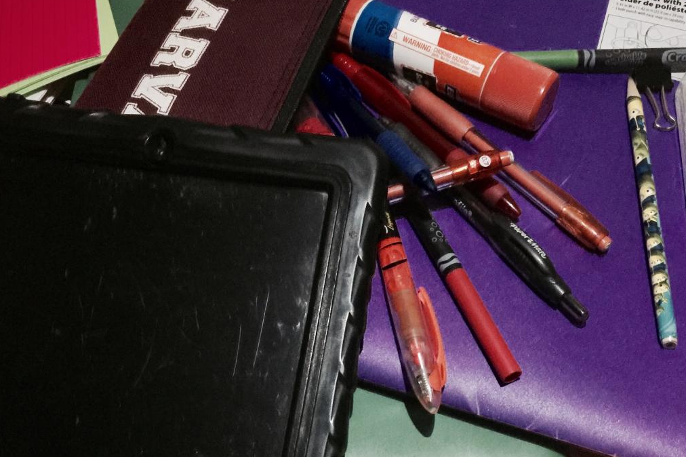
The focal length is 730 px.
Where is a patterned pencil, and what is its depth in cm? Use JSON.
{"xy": [650, 221], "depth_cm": 37.2}
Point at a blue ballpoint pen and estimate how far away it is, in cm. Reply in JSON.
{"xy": [373, 127], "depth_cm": 37.8}
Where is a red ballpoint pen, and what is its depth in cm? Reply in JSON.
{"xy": [515, 171], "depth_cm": 38.1}
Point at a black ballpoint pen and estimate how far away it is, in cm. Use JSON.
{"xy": [520, 255], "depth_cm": 36.4}
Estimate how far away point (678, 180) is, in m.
0.389
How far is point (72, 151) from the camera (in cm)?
32.9
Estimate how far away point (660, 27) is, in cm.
42.9
